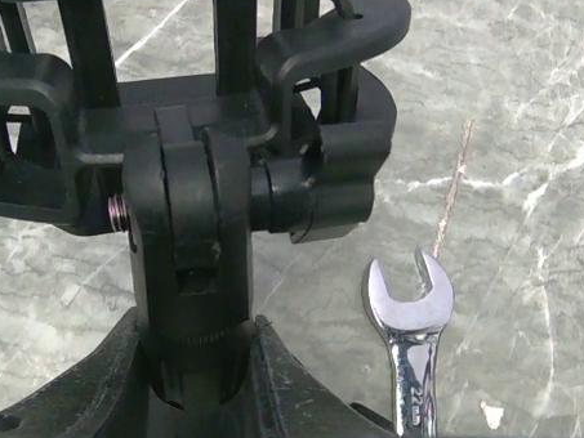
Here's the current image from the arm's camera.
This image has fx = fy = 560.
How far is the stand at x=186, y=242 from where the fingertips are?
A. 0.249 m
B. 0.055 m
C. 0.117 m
B. 0.055 m
